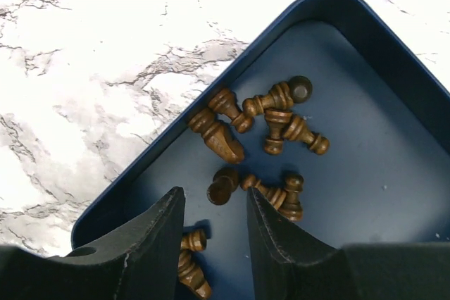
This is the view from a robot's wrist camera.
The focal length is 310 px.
To grasp the dark brown pawn at <225, 179>, the gripper must open about 1.3 centimetres.
The tray at <414, 181> has a depth from the camera of 18.1 centimetres.
